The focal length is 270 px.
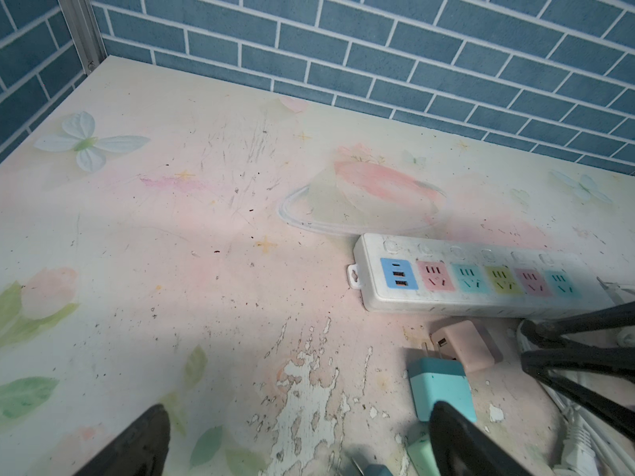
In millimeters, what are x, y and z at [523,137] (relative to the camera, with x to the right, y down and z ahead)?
(441, -200, 624)

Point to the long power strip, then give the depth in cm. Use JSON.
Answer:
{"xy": [441, 251], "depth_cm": 31.6}

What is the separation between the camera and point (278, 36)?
1.517 ft

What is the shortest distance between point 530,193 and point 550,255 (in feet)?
0.62

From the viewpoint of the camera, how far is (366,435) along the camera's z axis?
20.6 centimetres

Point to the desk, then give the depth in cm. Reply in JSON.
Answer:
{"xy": [133, 246], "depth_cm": 25.1}

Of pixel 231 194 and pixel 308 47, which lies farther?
pixel 308 47

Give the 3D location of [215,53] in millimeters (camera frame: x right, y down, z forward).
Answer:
(-180, -300, 473)

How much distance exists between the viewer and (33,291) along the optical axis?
204 millimetres

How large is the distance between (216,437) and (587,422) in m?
0.33

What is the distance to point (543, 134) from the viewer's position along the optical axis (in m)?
0.62

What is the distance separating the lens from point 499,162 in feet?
1.80

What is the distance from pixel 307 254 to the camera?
0.30m

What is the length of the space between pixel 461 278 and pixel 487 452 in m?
0.26

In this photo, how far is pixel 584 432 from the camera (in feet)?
0.82

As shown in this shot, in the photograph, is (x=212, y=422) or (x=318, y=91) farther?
(x=318, y=91)

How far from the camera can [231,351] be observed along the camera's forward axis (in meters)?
0.22

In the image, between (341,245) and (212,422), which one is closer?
(212,422)

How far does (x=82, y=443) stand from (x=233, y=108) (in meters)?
0.43
